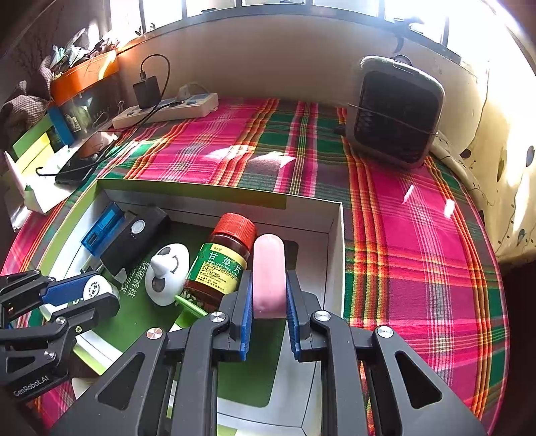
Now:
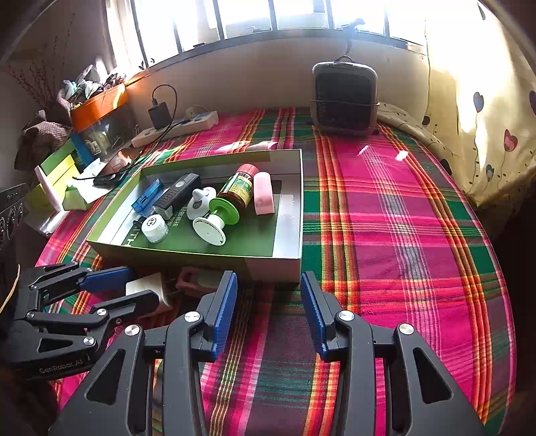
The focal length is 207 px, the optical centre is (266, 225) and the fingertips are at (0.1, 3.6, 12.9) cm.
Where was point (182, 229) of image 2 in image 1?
[139, 305]
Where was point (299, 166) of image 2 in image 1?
[338, 235]
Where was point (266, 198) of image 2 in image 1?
[275, 301]
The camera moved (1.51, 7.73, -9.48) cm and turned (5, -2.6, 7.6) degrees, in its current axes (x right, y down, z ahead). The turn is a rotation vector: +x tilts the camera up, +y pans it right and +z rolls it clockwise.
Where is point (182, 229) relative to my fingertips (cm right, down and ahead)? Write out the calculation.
Same point in image 1: (139, 305)
Lens distortion: too large to triangulate
Depth: about 21.4 cm
Right of the camera: about -9.3 cm
Down from the camera: about 0.5 cm
Offset = (right, down, depth) - fingertips = (-9.3, 0.5, 21.4) - (0.1, 3.6, 12.9) = (-9.4, -3.1, 8.5) cm
Between the fingers? no
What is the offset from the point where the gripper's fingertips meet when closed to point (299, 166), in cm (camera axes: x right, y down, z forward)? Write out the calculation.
Same point in image 1: (338, 235)
Lens distortion: small
Without the rotation = (338, 235) rotated by (-5, 2.6, -7.6) degrees = (351, 243)
Disparity in y = 243 - 166 = 77 px
Pixels from centre = 243 - 225 = 18 px
Depth = (focal length * move down - pixels from centre * move ahead) / disparity = (207 * 7.73 - 18 * (-9.48)) / 77 = (1600.11 - (-170.64)) / 77 = 1770.75 / 77 = 23.0 cm
Right of the camera: about 3.9 cm
Down from the camera: about -6.7 cm
Offset = (right, down, depth) - fingertips = (3.9, -6.7, 23.0) - (0.1, 3.6, 12.9) = (3.8, -10.3, 10.1) cm
Between the fingers? no
